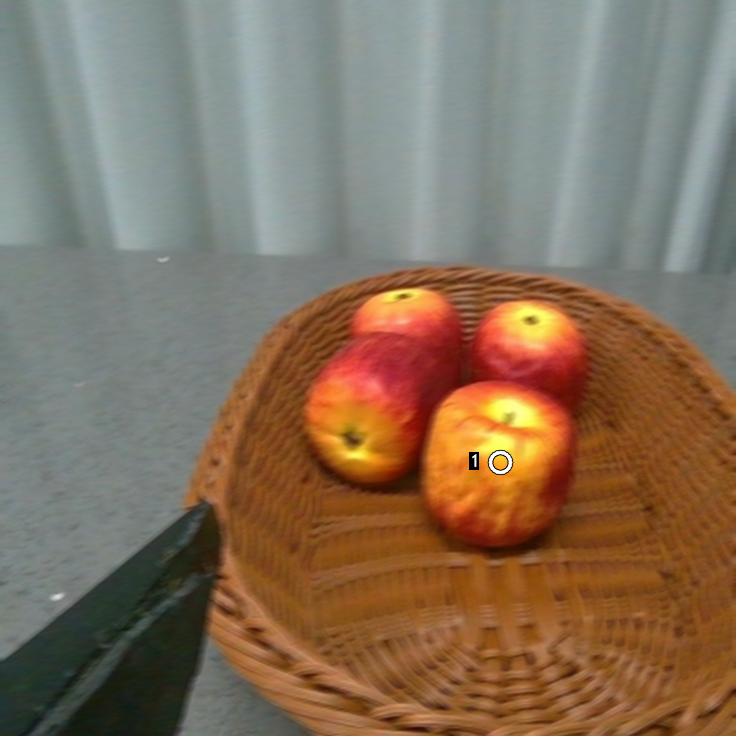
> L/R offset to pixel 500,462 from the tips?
0.023 meters right.
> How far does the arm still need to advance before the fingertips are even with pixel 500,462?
0.127 meters.
